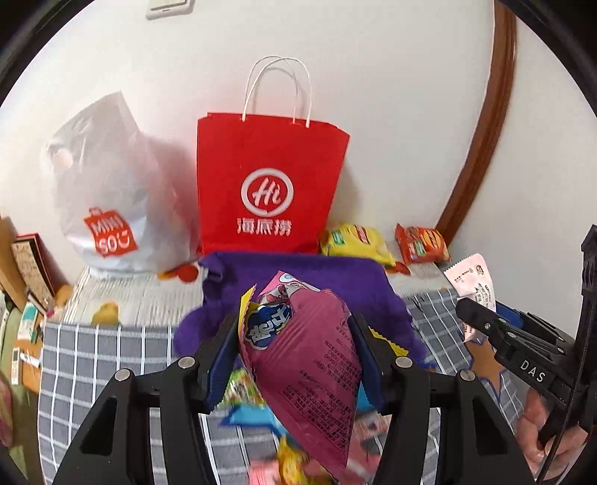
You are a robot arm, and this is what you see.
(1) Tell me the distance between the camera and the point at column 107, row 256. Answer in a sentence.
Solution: The distance from the camera to the point at column 107, row 256 is 29.8 cm.
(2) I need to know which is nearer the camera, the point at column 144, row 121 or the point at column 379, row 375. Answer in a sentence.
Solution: Checking the point at column 144, row 121 against the point at column 379, row 375, the one with less depth is the point at column 379, row 375.
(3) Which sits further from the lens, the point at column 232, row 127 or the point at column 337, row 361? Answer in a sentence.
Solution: Of the point at column 337, row 361 and the point at column 232, row 127, the more distant from the viewpoint is the point at column 232, row 127.
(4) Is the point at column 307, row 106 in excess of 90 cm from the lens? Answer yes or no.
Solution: no
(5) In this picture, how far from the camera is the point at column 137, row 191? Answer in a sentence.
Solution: The distance between the lens and the point at column 137, row 191 is 25.6 cm.
